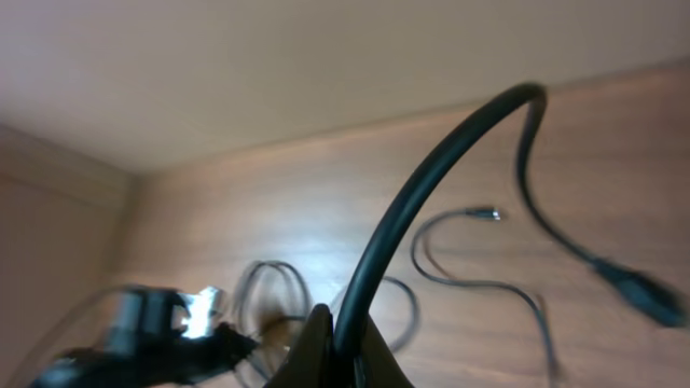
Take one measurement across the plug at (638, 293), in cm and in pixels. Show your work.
True span ≈ 3.5 cm
Endpoints: (631, 304), (649, 277)
Apparent span = √((649 − 631)² + (304 − 277)²) = 32 px
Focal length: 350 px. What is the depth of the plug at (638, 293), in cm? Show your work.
Depth = focal length × true span / apparent span = 350 × 3.5 / 32 = 38.3 cm
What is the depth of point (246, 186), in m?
0.738
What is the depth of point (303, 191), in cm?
65.6
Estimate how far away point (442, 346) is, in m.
0.454
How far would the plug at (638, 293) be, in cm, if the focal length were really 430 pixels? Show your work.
Depth = focal length × true span / apparent span = 430 × 3.5 / 32 = 47.0 cm
